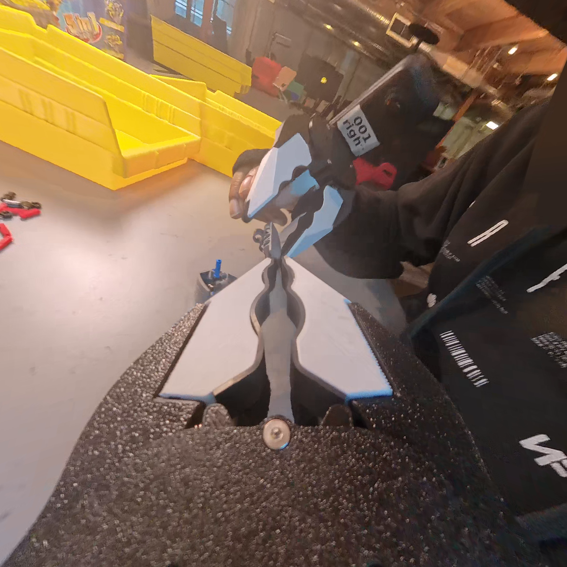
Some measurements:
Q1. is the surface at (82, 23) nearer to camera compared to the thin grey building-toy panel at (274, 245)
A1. No.

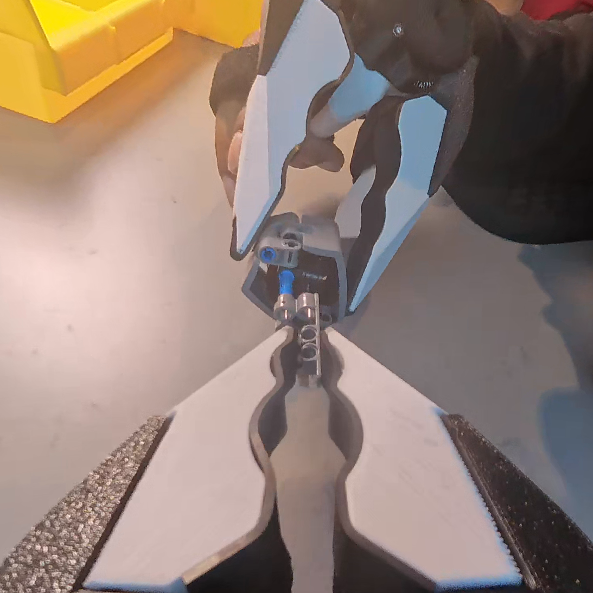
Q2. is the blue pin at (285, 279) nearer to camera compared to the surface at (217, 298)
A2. Yes.

